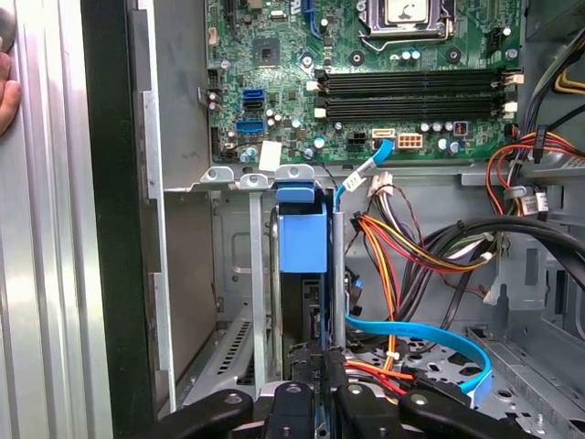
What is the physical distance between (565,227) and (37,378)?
1.533 feet

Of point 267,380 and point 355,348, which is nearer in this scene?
point 267,380

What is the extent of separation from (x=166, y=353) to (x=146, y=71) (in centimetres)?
12.1

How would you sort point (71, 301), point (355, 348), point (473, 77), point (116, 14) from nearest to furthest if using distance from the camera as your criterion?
point (116, 14), point (355, 348), point (473, 77), point (71, 301)

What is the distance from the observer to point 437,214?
1.003 ft

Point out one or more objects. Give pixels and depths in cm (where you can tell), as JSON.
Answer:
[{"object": "flat blue cable", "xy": [431, 331]}, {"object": "disk", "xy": [302, 239], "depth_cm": 16.1}]

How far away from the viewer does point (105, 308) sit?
0.152 metres

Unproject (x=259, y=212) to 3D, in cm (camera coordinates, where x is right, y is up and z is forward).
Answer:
(-1.5, 0.5, 16.5)

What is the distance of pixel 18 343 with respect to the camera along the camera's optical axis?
0.349 metres

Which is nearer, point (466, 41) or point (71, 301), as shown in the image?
point (466, 41)

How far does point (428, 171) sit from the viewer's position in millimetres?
300

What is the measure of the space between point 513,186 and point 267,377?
227mm

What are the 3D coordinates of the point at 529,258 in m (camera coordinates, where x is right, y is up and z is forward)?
(0.167, -0.024, 0.252)

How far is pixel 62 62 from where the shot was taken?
31.8cm

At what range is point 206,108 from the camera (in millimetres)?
295

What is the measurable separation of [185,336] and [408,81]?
248 millimetres

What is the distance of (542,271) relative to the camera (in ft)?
0.818

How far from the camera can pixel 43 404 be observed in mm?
353
